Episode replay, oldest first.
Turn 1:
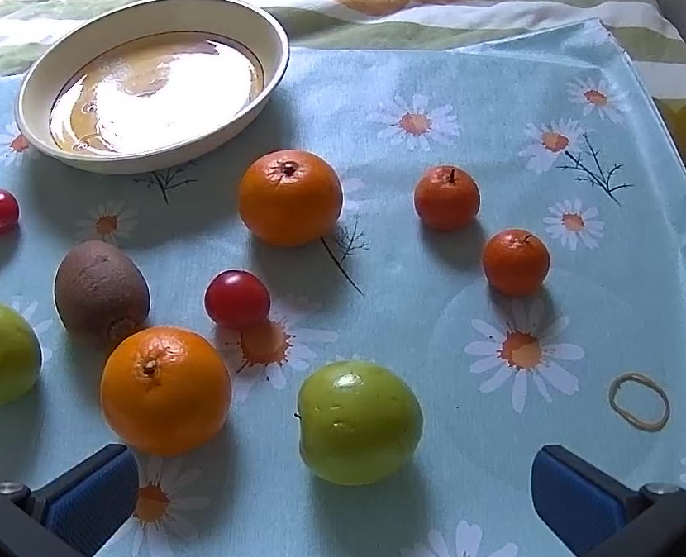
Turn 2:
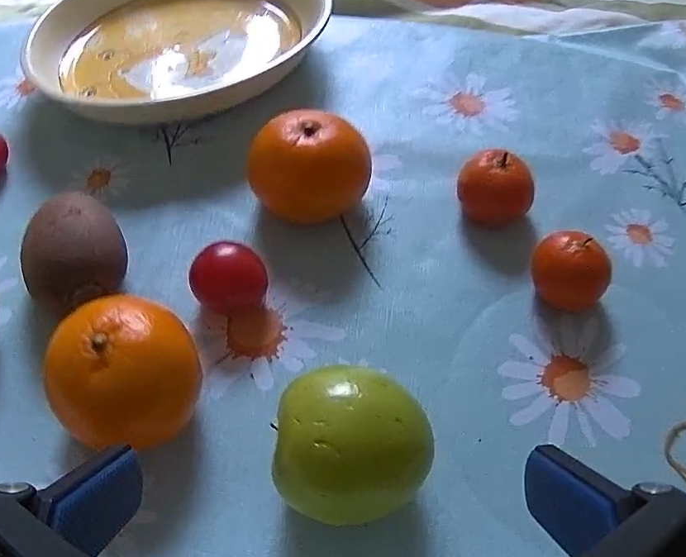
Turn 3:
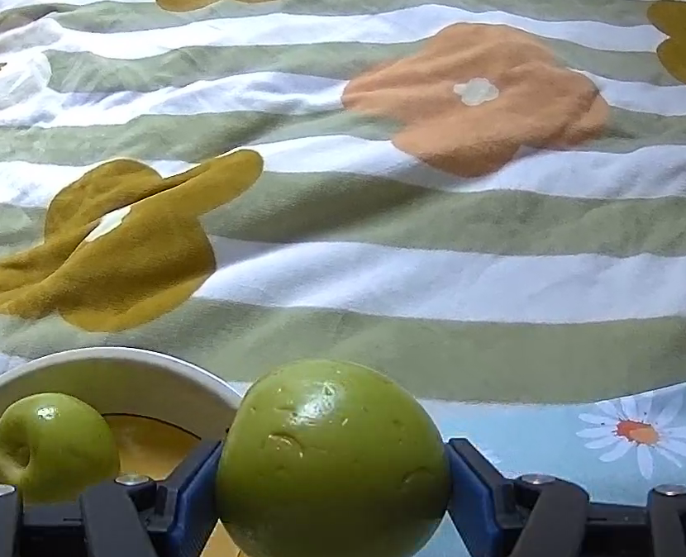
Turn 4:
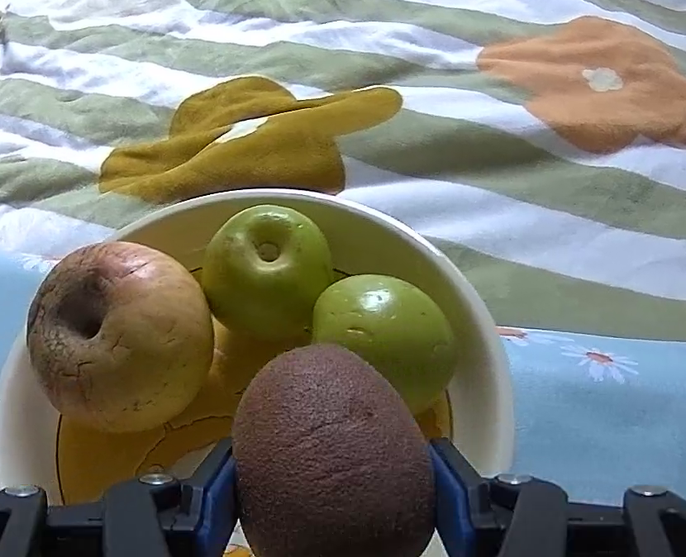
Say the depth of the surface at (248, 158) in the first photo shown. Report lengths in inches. 15.4 inches.
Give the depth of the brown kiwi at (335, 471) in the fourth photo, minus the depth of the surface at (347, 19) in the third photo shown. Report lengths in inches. -25.3 inches.
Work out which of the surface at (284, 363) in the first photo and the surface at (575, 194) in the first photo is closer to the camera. The surface at (284, 363) in the first photo.
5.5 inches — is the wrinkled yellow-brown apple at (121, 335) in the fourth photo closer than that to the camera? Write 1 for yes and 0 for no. 0
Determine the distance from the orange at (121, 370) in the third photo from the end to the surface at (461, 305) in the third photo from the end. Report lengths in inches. 5.8 inches.
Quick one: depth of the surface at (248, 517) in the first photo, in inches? 10.3 inches.
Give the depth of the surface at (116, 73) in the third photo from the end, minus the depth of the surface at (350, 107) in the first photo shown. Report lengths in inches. -2.5 inches.
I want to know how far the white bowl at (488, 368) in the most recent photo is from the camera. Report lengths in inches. 8.4 inches.
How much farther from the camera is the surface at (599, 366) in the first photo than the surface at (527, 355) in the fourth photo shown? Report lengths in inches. 1.8 inches.
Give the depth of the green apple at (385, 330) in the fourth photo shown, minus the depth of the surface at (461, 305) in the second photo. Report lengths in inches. -2.5 inches.
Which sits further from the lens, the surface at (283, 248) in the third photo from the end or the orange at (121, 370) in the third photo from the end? The surface at (283, 248) in the third photo from the end.
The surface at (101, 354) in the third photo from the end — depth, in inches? 7.7 inches.
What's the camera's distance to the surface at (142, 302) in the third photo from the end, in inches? 8.6 inches.
